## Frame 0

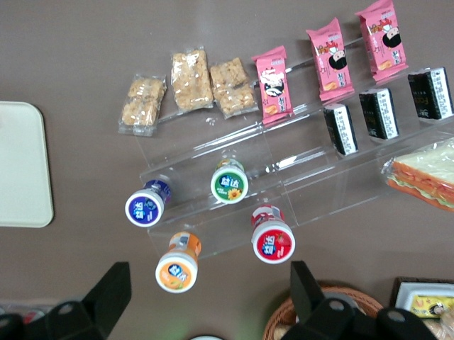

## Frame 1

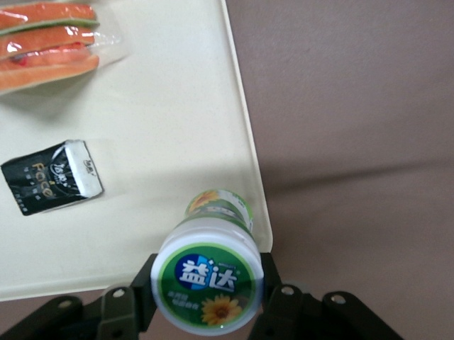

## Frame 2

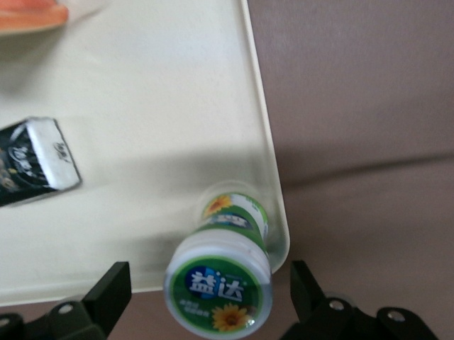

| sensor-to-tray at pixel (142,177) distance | 21.1cm. |
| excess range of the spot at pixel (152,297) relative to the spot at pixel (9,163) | 5.2cm. |
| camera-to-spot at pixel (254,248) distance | 12.8cm. |
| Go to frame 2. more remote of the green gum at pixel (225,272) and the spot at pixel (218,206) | The spot at pixel (218,206). |
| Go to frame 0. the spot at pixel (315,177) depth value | 57.1cm. |
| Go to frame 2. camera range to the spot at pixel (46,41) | 19.3cm. |
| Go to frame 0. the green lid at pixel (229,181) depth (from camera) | 40.1cm. |
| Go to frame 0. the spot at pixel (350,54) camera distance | 51.5cm. |
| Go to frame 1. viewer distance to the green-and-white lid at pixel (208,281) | 12.6cm. |
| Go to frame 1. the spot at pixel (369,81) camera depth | 22.0cm. |
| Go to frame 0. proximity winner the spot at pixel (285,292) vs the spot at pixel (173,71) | The spot at pixel (173,71). |
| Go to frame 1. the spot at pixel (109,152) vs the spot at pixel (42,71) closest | The spot at pixel (42,71). |
